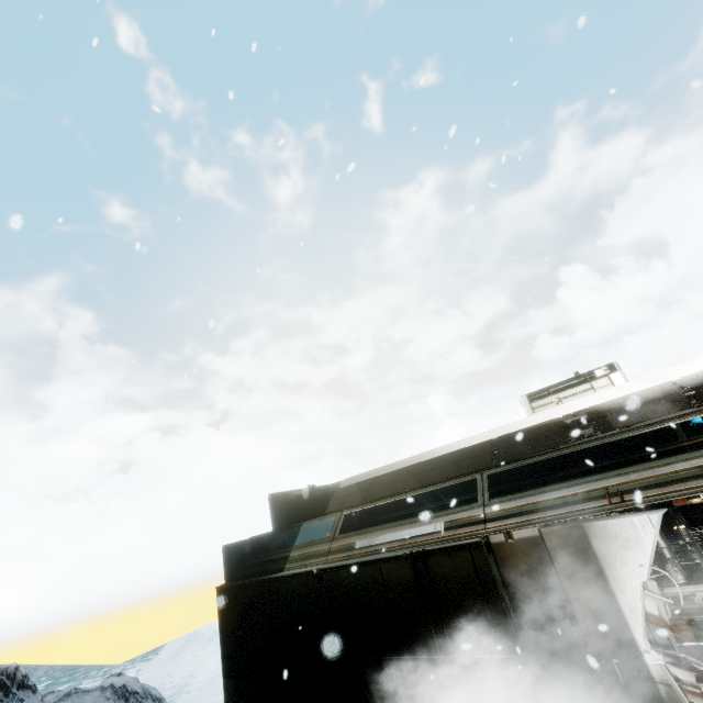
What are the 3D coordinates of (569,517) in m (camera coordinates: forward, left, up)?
(5.05, -3.14, -2.39)

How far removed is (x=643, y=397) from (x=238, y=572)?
10155 millimetres

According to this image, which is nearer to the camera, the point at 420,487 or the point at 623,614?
the point at 623,614

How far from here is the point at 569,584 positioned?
4.61m

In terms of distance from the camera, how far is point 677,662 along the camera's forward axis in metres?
3.73

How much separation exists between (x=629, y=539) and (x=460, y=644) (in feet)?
10.1

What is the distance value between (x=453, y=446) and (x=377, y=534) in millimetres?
3163

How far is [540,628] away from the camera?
5.03 m

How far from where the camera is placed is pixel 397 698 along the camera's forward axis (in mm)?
5812

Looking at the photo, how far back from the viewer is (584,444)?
5.90 meters

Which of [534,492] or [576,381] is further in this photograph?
[576,381]

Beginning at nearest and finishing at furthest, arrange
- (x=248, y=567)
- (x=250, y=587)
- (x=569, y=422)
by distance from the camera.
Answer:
(x=569, y=422) → (x=250, y=587) → (x=248, y=567)

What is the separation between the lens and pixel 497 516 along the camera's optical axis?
584 centimetres

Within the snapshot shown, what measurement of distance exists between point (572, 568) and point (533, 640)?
57.1 inches

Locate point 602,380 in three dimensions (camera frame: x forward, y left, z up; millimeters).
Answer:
(9703, -6929, -804)

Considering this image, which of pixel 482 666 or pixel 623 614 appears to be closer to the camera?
pixel 623 614

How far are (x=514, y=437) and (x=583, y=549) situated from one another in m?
3.60

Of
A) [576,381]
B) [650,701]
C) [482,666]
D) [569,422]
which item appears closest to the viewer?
[650,701]

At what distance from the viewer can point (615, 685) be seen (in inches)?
164

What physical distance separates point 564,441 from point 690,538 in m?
5.62

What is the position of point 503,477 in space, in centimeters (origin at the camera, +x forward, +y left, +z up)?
(1169, -506, -418)

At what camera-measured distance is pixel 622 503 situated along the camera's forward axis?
4824 millimetres

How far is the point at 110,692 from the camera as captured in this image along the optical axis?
1123 cm
